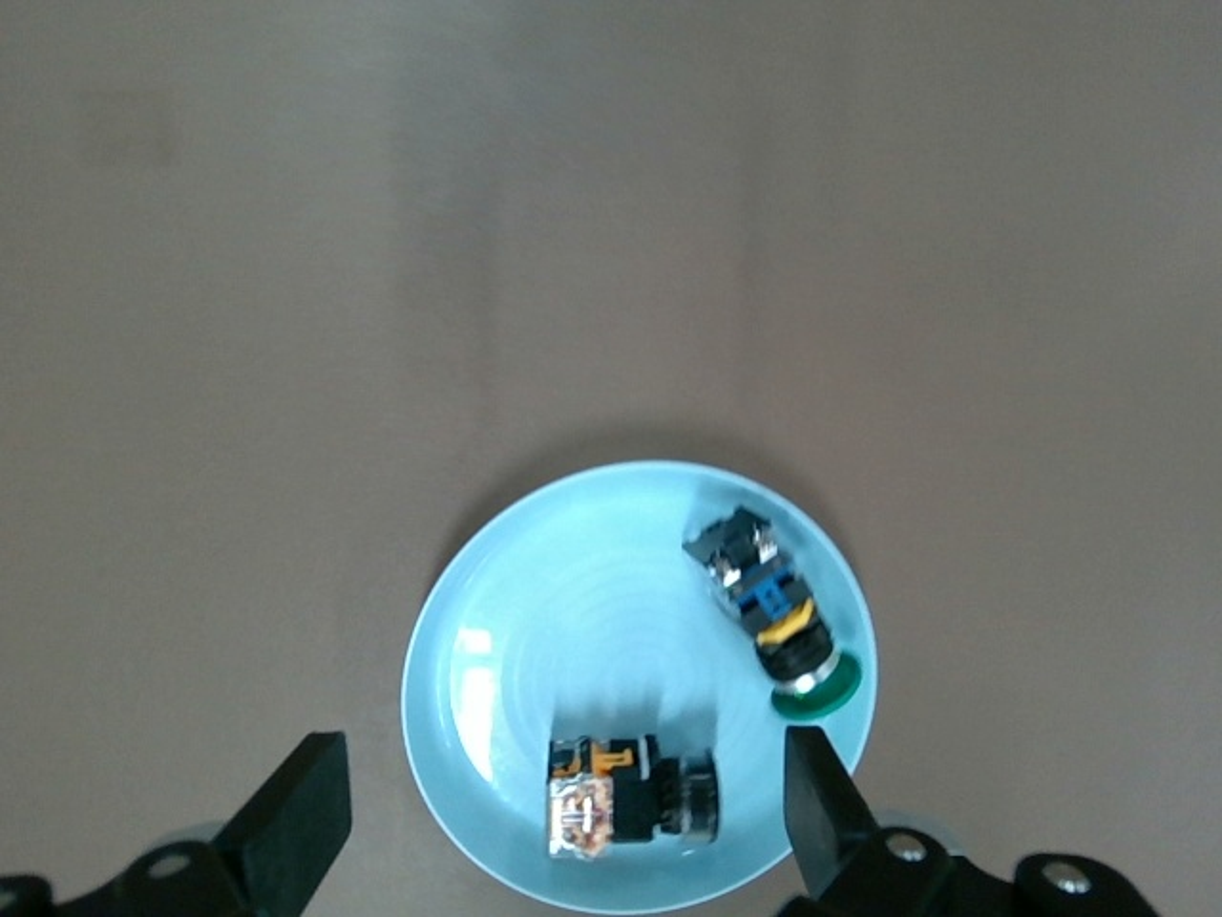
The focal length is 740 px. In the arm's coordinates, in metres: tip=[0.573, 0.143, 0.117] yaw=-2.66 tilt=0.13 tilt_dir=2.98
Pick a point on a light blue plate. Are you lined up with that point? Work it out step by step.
Light blue plate: at (575, 621)
Spot straight below the gripper: (556, 574)
Gap right in the image ≈ 0.008 m
Gap up in the image ≈ -0.020 m
Image right, in the arm's axes = (cos(yaw), sin(yaw)) = (cos(-2.66), sin(-2.66)) = (-0.886, -0.463)
Image up, in the arm's axes = (-sin(yaw), cos(yaw)) = (0.463, -0.886)
Move = gap right × image right + gap up × image up = 0.008 × (-0.886, -0.463) + (-0.020) × (0.463, -0.886) = (-0.016, 0.014) m
New position = tip + move = (0.573, 0.143) + (-0.016, 0.014) = (0.557, 0.157) m
Length of the move = √((-0.016)² + 0.014²) = 0.021 m
Lined up (within 0.02 m)? 0.021 ≥ 0.02, so no
